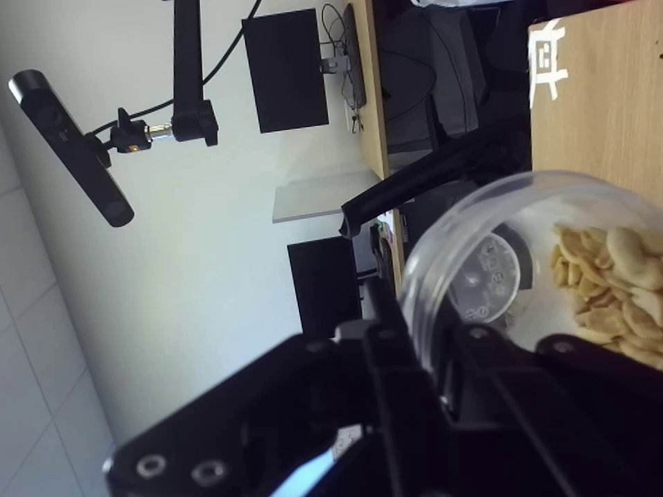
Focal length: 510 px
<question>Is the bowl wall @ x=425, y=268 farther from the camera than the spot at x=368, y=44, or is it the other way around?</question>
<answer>the spot at x=368, y=44</answer>
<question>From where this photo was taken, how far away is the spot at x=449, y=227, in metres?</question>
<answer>0.170 metres</answer>
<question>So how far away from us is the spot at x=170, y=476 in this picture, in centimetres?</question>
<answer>8.0 centimetres</answer>
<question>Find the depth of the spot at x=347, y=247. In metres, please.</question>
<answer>3.126 metres</answer>
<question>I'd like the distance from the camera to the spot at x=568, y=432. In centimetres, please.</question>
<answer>8.6 centimetres</answer>
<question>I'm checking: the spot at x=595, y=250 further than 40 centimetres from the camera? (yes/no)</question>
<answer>no</answer>
